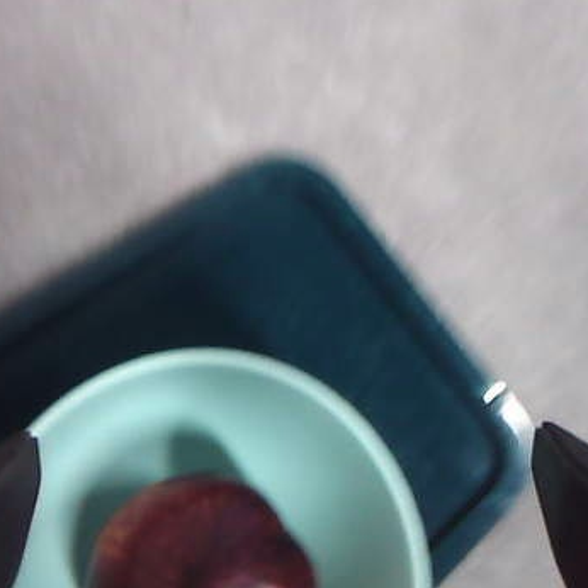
In the wrist-mounted camera's picture, how far above or below the tool's aim does the plum located at x=201, y=575 appear? 74 mm down.
Along the gripper's forward direction, how far do the fingertips have left to the plum located at x=201, y=575? ~53 mm.
Tell me the horizontal and vertical moves to align the end effector with the bowl located at x=379, y=486. 26 mm right; 73 mm down.
Looking at the image, how far left or right of the fingertips is the plum located at x=201, y=575? 24 mm left.
Say the depth of the bowl located at x=379, y=486. ~232 mm.
